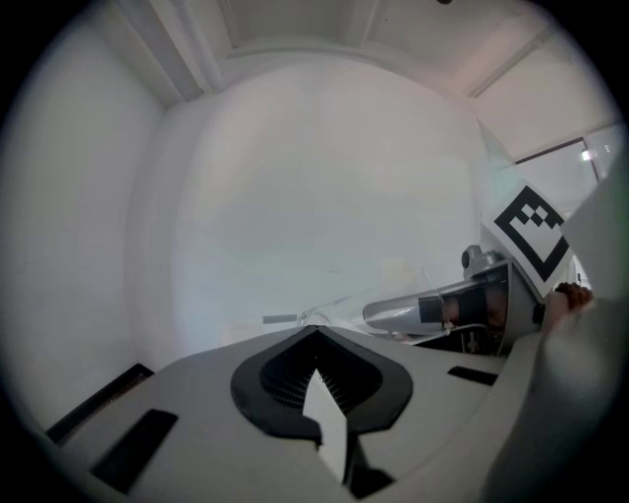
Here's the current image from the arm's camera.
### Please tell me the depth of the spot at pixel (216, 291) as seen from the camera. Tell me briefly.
Estimated at 577mm.

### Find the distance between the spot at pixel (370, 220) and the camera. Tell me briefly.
Depth: 609mm.

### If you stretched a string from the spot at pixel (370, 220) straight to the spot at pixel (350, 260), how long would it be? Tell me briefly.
Approximately 194mm.

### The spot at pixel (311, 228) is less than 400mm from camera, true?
No.

